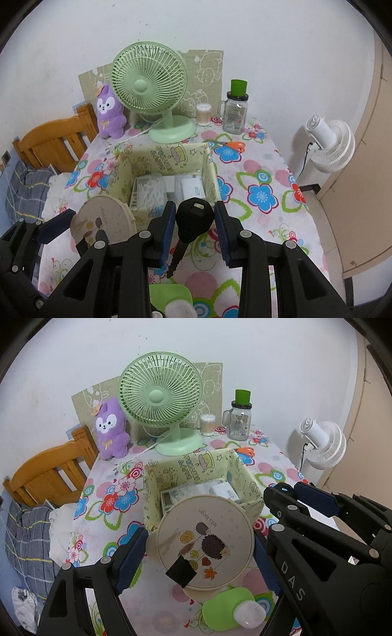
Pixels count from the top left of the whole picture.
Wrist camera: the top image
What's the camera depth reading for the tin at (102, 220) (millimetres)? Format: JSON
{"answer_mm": 108}
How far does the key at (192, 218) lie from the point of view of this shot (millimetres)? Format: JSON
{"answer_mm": 113}
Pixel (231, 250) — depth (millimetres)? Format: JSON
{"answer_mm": 69}
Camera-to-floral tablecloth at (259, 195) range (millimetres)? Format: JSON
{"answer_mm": 331}
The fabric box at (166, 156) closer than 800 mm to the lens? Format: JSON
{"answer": true}
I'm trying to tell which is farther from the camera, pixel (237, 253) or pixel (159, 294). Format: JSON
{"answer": "pixel (159, 294)"}
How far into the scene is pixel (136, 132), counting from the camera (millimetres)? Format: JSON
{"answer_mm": 549}
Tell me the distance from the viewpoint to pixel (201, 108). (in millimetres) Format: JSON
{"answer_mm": 510}
